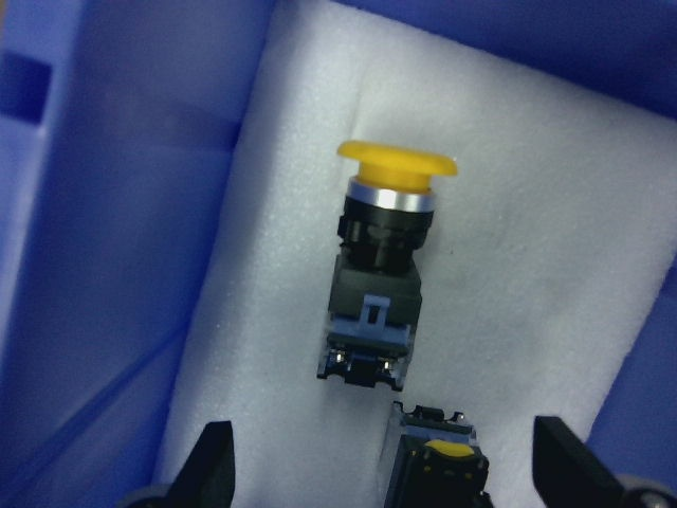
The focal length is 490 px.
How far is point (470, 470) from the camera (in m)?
0.160
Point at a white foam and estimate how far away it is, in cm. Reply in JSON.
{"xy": [544, 259], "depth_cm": 18.8}
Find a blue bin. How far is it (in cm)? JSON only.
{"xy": [125, 94], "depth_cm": 9.9}
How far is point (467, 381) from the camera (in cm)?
19.6
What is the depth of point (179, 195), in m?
0.147
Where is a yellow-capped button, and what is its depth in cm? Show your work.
Position in the image: (396, 168)
Endpoints: (392, 188), (399, 147)
Size in the image = sqrt((399 - 392)^2 + (188 - 147)^2) = 42 px
Actual size: about 1.3 cm
Depth = focal length * actual size / size in the image = 490 * 1.3 / 42 = 15.2 cm
